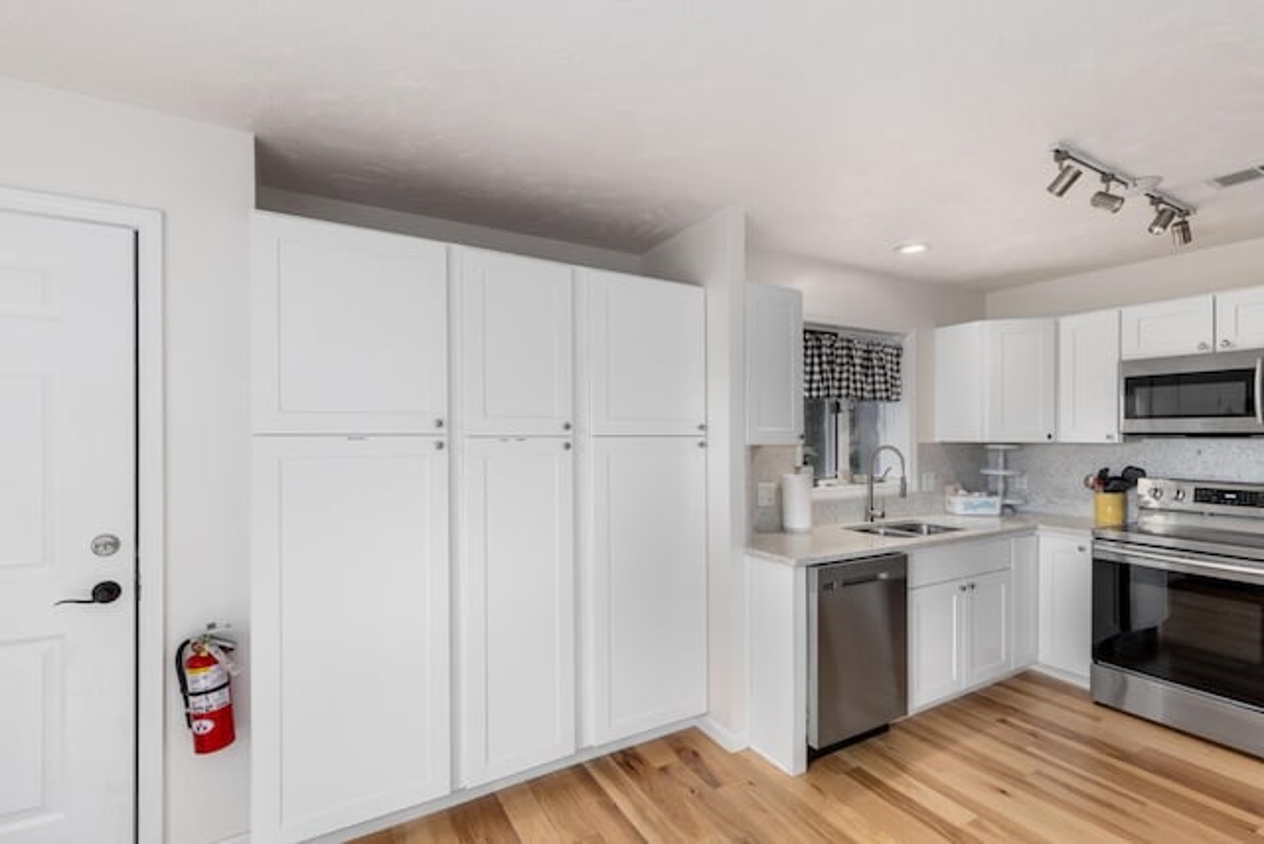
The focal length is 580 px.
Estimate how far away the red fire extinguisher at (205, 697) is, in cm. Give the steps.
Opposite edges: (208, 624), (208, 754)
Actual size ≈ 39.4 cm
Size in the image = 754 - 624 = 130 px
Distance from the camera = focal length · actual size / size in the image = 580 · 39.4 / 130 = 175.8 cm
